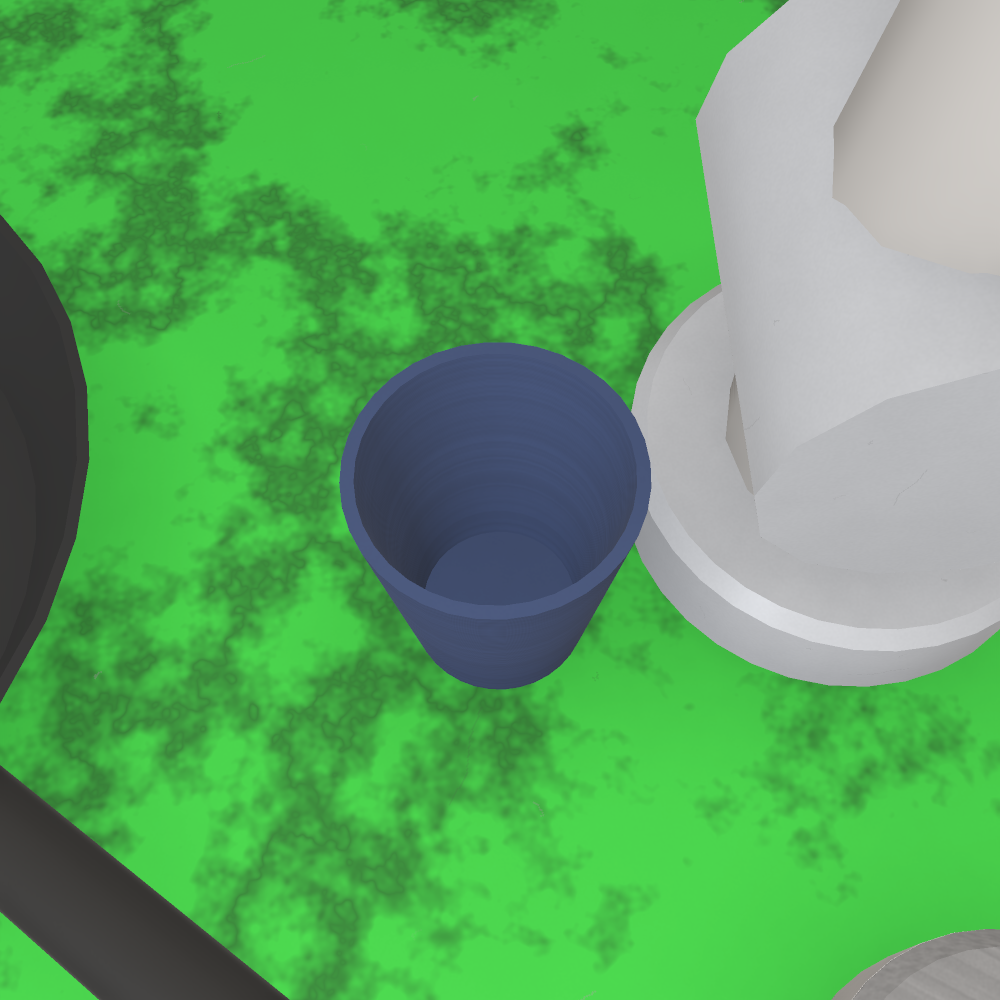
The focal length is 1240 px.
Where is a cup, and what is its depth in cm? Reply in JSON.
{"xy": [496, 504], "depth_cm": 32.3}
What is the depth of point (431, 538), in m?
0.321
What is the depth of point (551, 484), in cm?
30.8
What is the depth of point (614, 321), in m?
0.369
